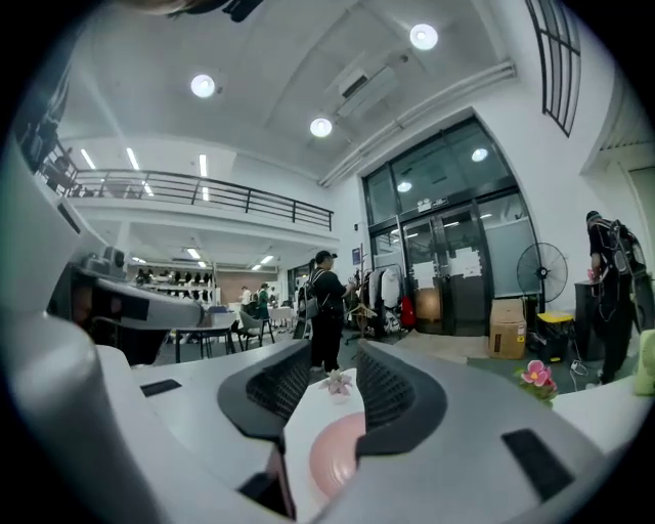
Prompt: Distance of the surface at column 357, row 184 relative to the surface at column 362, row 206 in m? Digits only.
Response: 0.76

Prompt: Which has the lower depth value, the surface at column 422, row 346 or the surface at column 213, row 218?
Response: surface at column 422, row 346

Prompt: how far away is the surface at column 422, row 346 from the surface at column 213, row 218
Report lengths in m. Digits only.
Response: 5.03

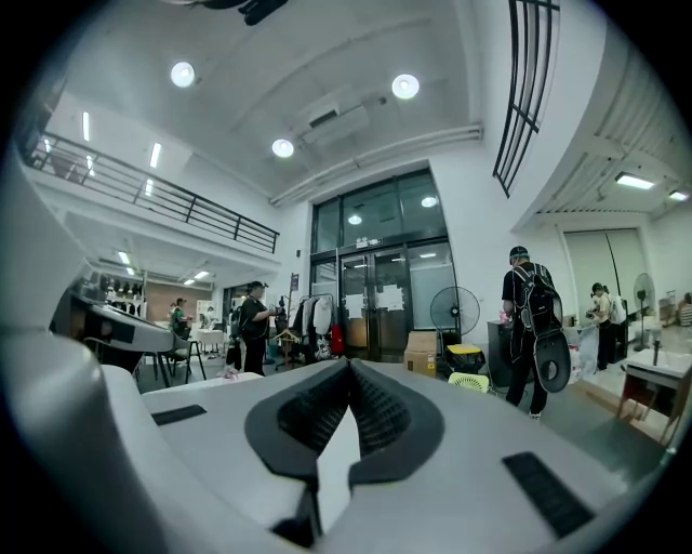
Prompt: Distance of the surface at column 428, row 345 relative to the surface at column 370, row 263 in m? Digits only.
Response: 2.28

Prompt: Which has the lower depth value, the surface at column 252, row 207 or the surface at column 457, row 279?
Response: surface at column 457, row 279

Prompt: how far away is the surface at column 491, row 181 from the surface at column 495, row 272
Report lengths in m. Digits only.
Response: 2.09

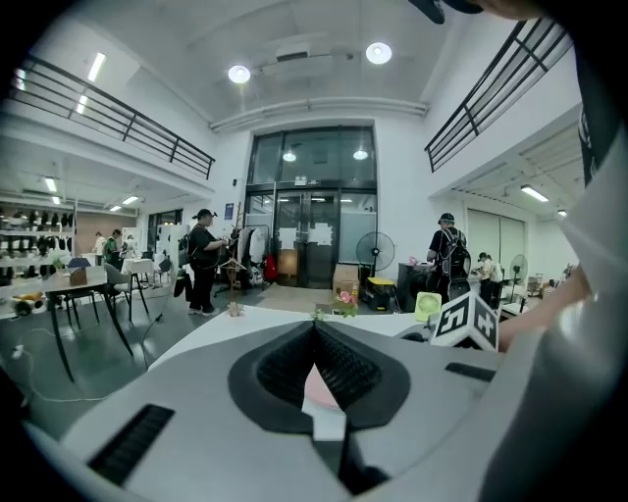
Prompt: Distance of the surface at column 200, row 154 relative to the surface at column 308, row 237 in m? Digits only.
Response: 4.21

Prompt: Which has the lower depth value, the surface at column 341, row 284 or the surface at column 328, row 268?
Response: surface at column 341, row 284

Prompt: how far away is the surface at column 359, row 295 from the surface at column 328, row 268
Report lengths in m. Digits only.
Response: 1.06

